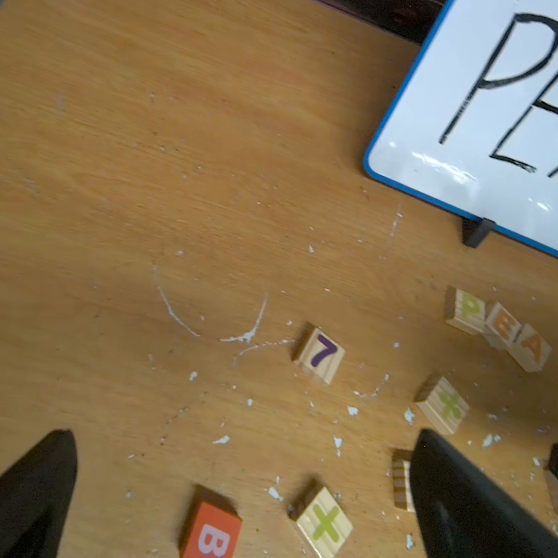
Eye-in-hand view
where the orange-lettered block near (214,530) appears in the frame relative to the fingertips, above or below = Below
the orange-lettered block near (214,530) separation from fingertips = 165 millimetres
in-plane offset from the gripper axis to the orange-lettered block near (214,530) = Left 10 millimetres and down 155 millimetres
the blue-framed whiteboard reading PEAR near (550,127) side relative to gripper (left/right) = Right
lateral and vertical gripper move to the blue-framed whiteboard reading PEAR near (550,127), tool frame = Right 285 millimetres and up 37 millimetres
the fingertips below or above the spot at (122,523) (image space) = Above
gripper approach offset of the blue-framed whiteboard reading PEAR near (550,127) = 258 millimetres
